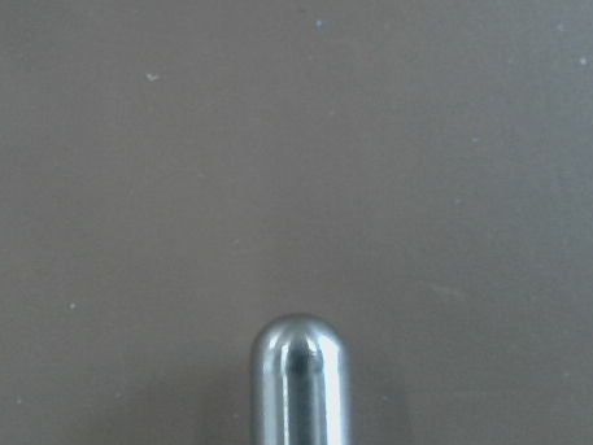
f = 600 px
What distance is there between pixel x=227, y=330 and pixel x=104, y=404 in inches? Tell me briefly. From pixel x=227, y=330 to pixel x=104, y=404 it is 1.5 in.
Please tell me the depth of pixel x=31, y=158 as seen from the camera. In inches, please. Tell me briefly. Along the camera's viewing axis, pixel x=31, y=158 is 6.6 in out.
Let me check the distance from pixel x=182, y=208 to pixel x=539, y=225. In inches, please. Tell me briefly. The segment joining pixel x=182, y=208 and pixel x=539, y=225 has a length of 4.0 in.
